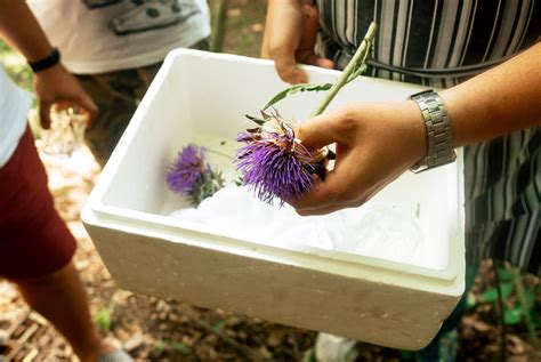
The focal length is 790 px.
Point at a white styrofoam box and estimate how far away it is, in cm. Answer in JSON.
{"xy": [253, 265], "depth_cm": 81.5}
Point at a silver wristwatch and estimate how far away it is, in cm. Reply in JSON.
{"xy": [435, 131], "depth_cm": 76.7}
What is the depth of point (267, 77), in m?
1.003
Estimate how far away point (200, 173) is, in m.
1.003
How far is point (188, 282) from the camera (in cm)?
88.4
